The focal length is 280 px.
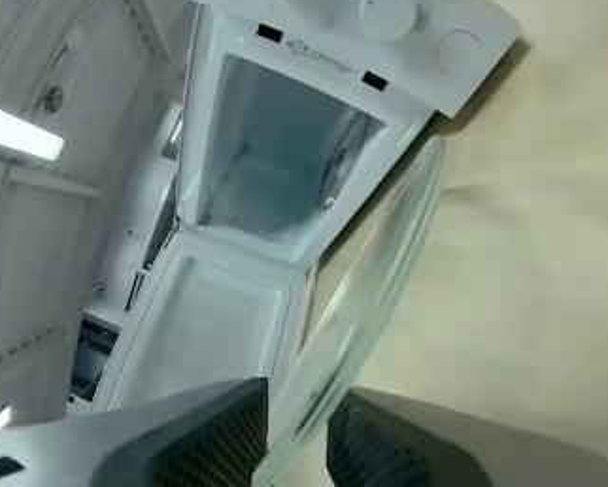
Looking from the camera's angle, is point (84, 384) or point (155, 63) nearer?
point (155, 63)

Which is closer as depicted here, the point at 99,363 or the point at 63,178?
the point at 63,178

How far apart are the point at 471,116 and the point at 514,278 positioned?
157 mm

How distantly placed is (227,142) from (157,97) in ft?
11.885

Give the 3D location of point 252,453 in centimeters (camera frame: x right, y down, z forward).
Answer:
(-1.9, 8.0, 9.3)

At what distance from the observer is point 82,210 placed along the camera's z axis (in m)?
2.919

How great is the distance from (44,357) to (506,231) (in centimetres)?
428.4

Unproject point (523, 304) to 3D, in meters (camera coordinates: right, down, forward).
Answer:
(0.124, 0.035, 0.137)

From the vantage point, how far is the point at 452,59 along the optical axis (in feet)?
0.603

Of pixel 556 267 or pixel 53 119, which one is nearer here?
pixel 556 267

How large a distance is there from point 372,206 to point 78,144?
131.29 inches

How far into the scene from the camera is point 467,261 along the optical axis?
191 millimetres

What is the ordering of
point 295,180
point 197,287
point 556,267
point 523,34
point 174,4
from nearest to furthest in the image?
point 556,267, point 523,34, point 197,287, point 295,180, point 174,4

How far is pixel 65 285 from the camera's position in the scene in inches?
117.52

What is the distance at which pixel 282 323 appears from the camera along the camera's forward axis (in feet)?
1.427

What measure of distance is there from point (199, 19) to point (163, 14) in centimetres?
393.1

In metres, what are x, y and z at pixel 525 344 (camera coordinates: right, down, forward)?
(0.119, 0.054, 0.127)

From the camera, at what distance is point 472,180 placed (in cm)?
20.6

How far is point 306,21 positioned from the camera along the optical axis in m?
0.183

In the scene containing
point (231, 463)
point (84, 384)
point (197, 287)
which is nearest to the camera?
point (231, 463)

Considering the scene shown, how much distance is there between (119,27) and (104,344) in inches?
191.86

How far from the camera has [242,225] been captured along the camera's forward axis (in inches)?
19.93

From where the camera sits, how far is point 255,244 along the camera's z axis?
1.587ft
